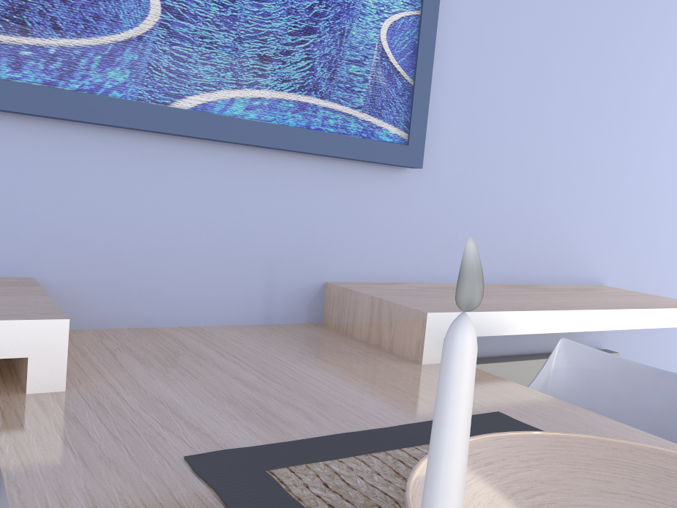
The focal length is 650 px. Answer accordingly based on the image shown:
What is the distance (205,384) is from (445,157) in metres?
1.17

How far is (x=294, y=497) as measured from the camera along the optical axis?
2.54 feet

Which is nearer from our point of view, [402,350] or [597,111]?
[402,350]

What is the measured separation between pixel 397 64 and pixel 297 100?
0.34 metres

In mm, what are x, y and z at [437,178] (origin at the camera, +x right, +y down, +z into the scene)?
(312, -239, 2046)

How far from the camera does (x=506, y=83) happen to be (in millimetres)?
2154

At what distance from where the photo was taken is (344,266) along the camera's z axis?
6.24 feet

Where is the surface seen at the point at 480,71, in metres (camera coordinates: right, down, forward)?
(0.46, -0.59, 2.09)

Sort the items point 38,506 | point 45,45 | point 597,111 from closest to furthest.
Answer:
point 38,506
point 45,45
point 597,111

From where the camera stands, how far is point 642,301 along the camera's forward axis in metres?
2.14

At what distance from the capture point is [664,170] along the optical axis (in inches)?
106

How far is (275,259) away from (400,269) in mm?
433

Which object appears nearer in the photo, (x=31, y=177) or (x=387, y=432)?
(x=387, y=432)

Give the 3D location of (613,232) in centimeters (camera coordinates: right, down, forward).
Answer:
(109, -9, 255)

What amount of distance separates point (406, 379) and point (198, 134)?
751 mm

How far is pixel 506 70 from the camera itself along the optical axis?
215 cm

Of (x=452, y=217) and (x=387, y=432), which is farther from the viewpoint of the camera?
(x=452, y=217)

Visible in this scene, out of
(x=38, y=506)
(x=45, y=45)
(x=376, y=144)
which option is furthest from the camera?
(x=376, y=144)

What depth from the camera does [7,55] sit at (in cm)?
133

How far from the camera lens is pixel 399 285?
1.94 meters

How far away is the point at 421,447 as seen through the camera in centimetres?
97

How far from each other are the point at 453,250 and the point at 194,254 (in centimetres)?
87

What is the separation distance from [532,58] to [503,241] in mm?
631
